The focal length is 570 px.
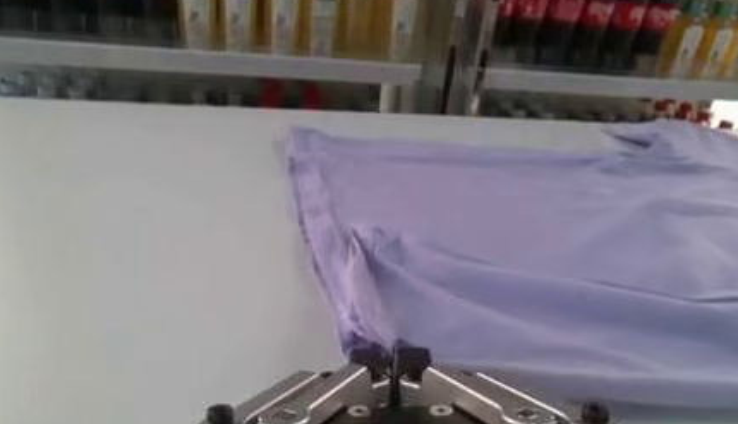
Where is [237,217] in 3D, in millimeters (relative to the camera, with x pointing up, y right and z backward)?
(-3, -79, -337)

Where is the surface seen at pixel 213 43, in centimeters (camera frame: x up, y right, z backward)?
(28.7, -26.6, -96.3)

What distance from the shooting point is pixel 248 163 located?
0.405m

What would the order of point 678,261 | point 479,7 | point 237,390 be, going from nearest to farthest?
point 237,390
point 678,261
point 479,7

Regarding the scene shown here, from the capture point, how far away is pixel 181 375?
222 mm

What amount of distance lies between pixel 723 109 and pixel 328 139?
1.577 meters

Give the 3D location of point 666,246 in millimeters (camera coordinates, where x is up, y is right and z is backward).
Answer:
(-22, 189, -362)

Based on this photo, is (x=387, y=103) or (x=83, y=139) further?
(x=387, y=103)

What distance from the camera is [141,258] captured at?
287 mm

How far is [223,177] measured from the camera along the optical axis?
0.381 metres

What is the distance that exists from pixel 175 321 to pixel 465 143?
0.321 meters

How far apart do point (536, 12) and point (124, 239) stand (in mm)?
975

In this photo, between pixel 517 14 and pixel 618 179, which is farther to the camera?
pixel 517 14

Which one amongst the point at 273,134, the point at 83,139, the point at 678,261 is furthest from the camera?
the point at 273,134

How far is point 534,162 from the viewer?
1.499 ft

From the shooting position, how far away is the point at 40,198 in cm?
32.7

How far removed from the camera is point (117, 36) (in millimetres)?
929

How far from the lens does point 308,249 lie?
31.5 cm

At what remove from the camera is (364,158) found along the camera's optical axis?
0.425 m

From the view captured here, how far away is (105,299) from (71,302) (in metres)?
0.014

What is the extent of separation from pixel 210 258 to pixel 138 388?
0.310ft

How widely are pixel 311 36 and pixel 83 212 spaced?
29.47 inches
